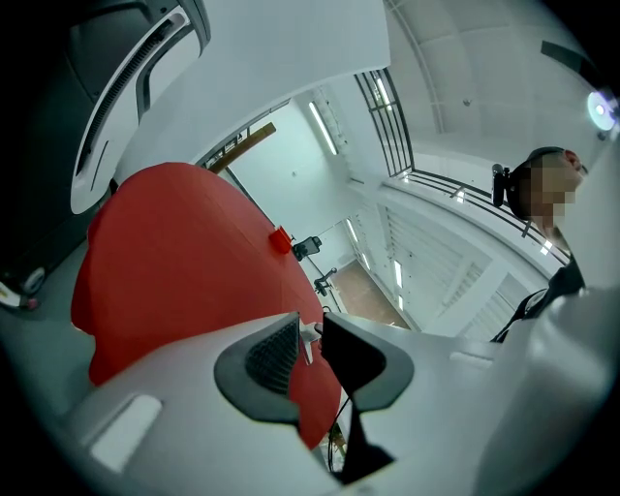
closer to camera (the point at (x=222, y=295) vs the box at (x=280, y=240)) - the point at (x=222, y=295)
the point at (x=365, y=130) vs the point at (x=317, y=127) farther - the point at (x=317, y=127)
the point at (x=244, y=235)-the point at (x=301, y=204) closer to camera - the point at (x=244, y=235)
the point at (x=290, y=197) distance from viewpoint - 12.1 feet
